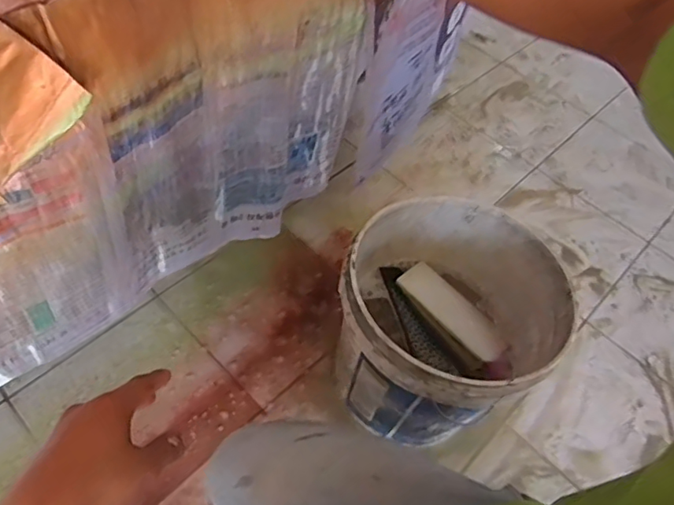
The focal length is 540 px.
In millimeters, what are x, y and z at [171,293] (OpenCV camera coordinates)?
(-328, 82, 1046)

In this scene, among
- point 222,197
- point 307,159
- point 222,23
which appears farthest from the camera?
point 307,159

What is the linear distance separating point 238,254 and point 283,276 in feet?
0.37

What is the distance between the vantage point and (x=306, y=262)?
43.83 inches

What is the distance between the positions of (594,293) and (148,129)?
1.05 m

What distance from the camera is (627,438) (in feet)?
3.31

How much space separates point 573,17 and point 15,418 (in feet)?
3.13

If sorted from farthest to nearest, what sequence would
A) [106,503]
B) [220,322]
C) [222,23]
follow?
[220,322]
[222,23]
[106,503]

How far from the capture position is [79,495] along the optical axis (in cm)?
29.2

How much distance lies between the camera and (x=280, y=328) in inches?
40.26

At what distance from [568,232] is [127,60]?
44.52 inches

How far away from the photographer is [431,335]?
2.810 feet

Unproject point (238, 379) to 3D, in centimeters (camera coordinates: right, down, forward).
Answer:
(-18.0, 23.1, 97.0)

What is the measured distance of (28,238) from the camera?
45.7cm

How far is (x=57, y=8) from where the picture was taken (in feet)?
1.18

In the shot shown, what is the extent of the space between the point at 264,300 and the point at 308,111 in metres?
0.50

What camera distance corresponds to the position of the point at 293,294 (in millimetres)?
1070

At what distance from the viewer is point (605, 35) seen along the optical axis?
1.034ft

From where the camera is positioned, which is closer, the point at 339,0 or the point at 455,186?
the point at 339,0

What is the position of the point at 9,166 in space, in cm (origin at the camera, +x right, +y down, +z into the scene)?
(-24.8, -6.5, 39.2)

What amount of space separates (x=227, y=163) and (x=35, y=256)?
0.23 meters

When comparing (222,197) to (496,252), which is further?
(496,252)

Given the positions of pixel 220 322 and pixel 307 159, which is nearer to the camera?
pixel 307 159
